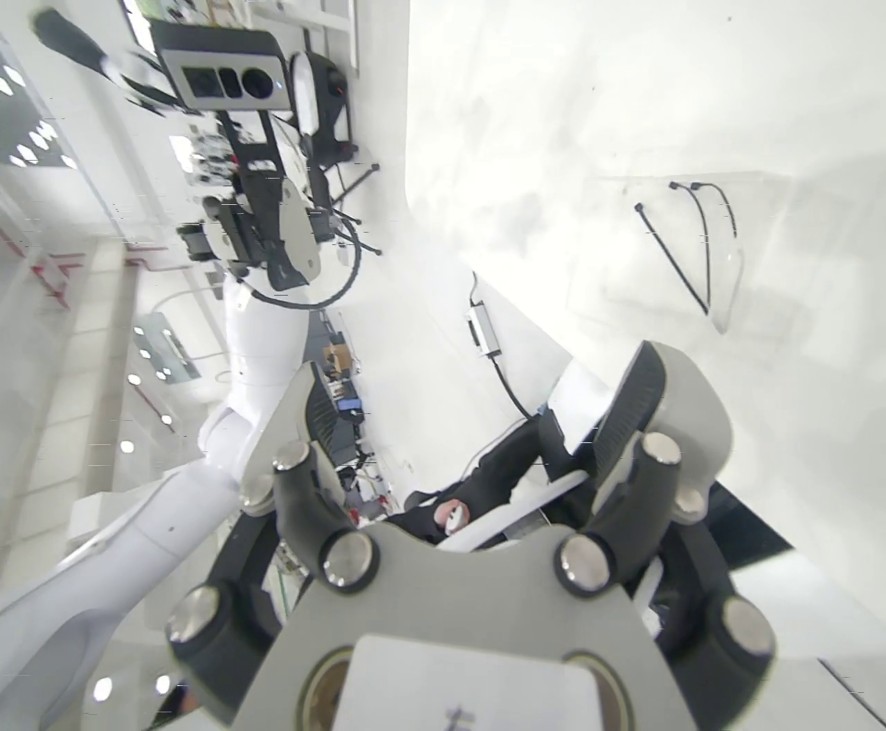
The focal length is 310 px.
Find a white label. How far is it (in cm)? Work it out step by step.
Position in the image: (401, 684)
Opposite edges: (345, 682), (594, 682)
Span in pixels = 594 − 345 = 249 px
Physical span ≈ 3.6 cm
Depth = focal length × physical span / span in pixels = 310 × 3.6 / 249 = 4.5 cm
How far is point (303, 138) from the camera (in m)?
2.372
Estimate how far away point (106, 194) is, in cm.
423.0
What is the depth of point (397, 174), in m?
1.982
